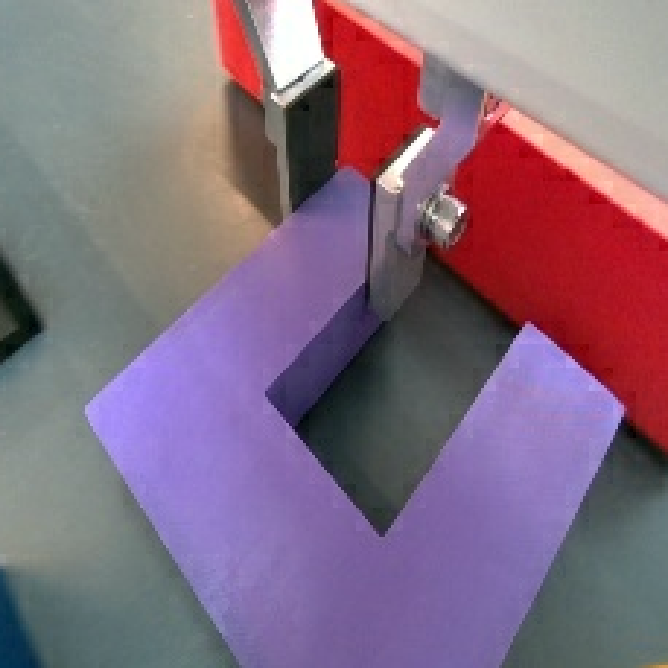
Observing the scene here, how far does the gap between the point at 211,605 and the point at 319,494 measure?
3.2 centimetres

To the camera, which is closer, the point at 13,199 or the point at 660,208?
the point at 660,208

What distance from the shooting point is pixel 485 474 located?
12.0 cm

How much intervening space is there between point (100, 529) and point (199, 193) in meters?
0.107

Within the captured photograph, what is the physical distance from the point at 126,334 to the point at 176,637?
0.079 metres

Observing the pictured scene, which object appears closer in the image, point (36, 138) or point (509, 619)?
point (509, 619)

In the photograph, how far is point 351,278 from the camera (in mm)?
148

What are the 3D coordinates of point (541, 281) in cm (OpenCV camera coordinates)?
(6.8, -1.3, 15.0)

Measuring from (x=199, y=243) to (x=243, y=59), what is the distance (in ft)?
0.247

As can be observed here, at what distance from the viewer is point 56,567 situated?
124mm

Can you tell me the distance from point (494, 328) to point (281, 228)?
8.3 cm

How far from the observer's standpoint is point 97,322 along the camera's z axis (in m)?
0.160

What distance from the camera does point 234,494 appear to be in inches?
4.57

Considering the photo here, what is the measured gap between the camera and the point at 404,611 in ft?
0.345

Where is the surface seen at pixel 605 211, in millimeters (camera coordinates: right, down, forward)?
(74, -25, 125)

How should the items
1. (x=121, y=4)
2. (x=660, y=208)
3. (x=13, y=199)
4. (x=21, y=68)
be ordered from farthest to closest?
(x=121, y=4) → (x=21, y=68) → (x=13, y=199) → (x=660, y=208)

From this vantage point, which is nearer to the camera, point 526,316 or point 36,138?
point 526,316

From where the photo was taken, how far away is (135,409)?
12.5cm

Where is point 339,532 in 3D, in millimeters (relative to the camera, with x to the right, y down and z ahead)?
(1, 37, 113)

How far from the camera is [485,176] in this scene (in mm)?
147

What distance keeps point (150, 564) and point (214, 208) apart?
0.107 meters

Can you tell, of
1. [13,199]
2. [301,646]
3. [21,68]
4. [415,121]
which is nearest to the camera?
[301,646]

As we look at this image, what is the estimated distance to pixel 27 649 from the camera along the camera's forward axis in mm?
112
